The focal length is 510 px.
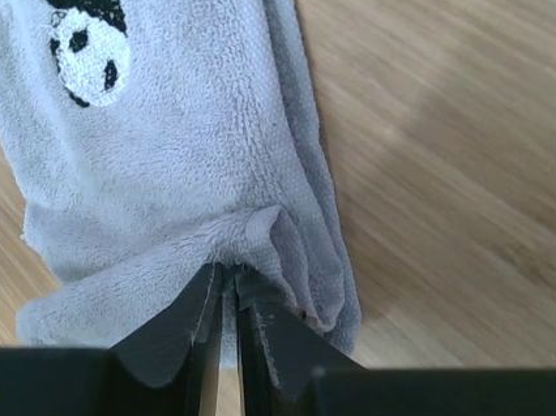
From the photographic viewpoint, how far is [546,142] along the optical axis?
10.7 cm

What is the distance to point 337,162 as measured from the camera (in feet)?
0.445

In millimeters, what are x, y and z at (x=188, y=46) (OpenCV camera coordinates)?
(-25, -44, 139)

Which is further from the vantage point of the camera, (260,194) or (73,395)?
(260,194)

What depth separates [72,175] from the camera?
0.602 feet

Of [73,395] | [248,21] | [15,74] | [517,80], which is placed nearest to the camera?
[73,395]

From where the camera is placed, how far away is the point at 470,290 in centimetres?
12.4

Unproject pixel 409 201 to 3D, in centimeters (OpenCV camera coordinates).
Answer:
(3.2, -0.2, 12.7)

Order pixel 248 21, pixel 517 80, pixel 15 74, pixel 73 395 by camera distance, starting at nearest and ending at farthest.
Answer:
pixel 73 395
pixel 517 80
pixel 248 21
pixel 15 74

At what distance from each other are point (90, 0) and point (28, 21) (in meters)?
0.035

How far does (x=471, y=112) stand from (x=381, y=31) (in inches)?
1.09

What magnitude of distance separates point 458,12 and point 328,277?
70 mm

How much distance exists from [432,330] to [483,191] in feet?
0.128

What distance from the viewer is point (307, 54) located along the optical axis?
132 mm

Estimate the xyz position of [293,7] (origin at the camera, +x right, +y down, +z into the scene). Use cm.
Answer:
(0.4, -5.0, 12.9)

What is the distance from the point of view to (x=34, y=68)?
179 millimetres

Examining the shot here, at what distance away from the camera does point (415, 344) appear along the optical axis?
137mm

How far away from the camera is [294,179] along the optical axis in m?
0.135

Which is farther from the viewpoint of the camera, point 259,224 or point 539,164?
point 259,224

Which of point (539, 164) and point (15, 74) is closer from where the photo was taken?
point (539, 164)

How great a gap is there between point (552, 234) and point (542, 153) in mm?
17

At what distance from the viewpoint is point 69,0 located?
6.31 inches

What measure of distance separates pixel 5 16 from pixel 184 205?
4.11 inches
